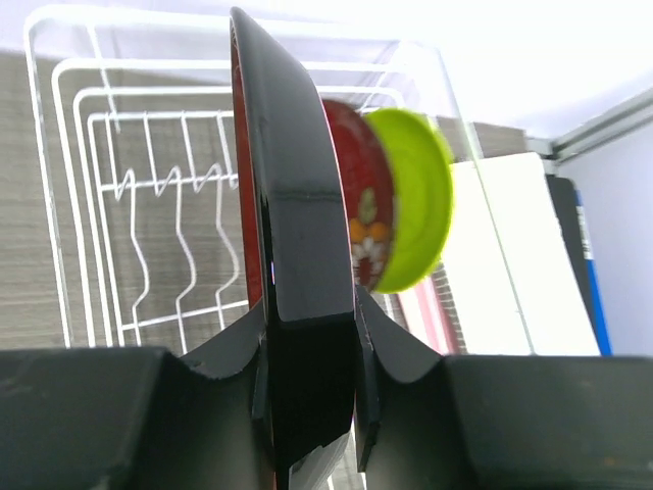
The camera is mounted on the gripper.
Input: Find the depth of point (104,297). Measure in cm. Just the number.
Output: 30.8
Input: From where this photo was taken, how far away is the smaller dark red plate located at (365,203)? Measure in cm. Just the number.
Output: 22.6
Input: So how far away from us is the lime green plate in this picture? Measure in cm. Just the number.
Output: 30.4
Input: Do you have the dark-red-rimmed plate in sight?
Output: yes
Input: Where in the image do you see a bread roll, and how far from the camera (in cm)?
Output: no bread roll in this image
